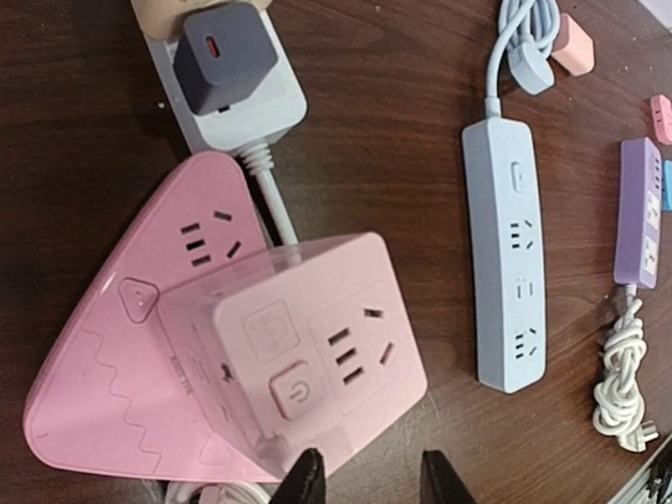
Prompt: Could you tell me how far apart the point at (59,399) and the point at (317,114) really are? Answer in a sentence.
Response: The point at (59,399) and the point at (317,114) sit about 0.176 m from each other.

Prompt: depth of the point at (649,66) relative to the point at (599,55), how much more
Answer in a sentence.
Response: From the viewpoint, the point at (649,66) is farther than the point at (599,55) by approximately 0.078 m.

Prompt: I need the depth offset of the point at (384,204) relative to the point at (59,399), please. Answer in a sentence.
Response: The point at (384,204) is more remote from the camera than the point at (59,399) by 0.110 m.

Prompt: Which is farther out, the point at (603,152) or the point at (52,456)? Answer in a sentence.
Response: Ranking the point at (603,152) and the point at (52,456) by depth, the farther comes out as the point at (603,152).

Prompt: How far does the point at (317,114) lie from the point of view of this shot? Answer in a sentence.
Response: Relative to the camera, the point at (317,114) sits at a depth of 0.210 m.

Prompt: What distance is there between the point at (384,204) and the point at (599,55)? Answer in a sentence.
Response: The Euclidean distance from the point at (384,204) to the point at (599,55) measures 0.347 m.

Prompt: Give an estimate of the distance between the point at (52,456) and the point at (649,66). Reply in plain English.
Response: Straight-line distance, the point at (52,456) to the point at (649,66): 0.717 m.

